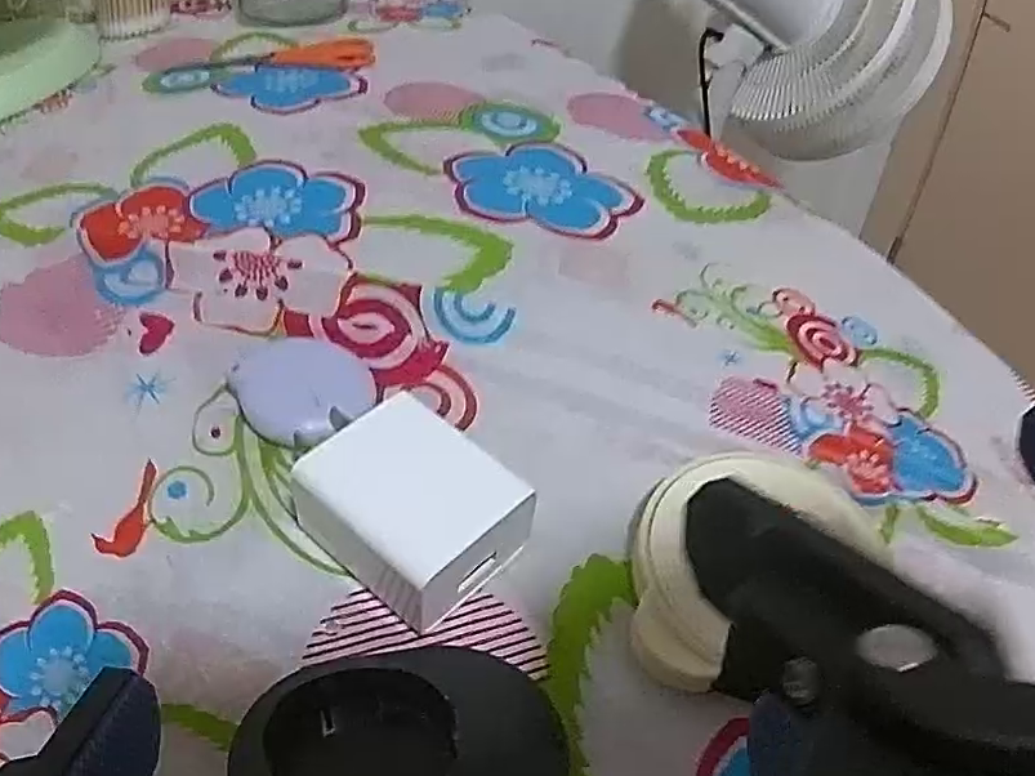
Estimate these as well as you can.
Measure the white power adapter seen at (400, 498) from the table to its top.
It's 2.4 centimetres tall.

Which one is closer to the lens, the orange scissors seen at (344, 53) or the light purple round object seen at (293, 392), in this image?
The light purple round object, it seems.

